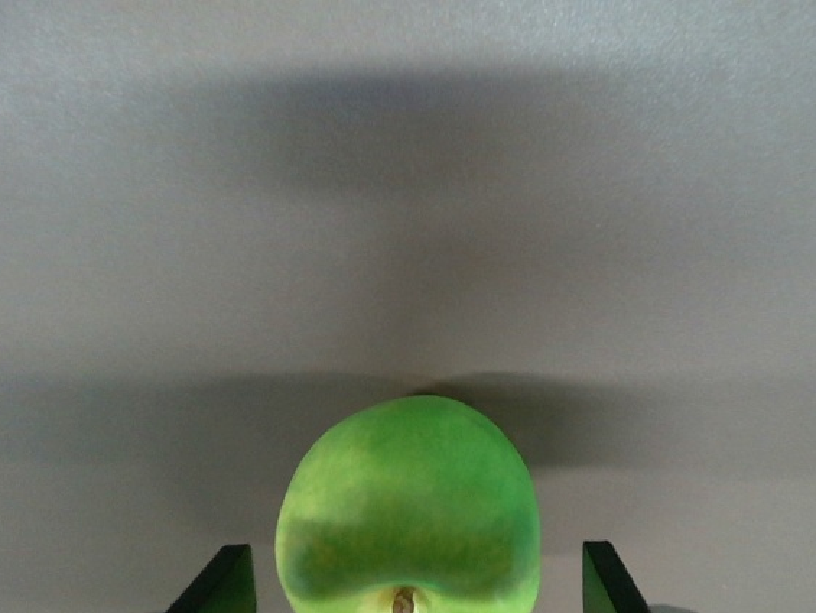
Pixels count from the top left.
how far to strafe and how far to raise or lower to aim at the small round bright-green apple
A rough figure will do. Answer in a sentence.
The lateral and vertical move bringing the gripper in line with the small round bright-green apple is 2 millimeters to the left and 14 millimeters up.
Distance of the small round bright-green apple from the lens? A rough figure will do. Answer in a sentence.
The distance from the camera to the small round bright-green apple is 148 millimeters.
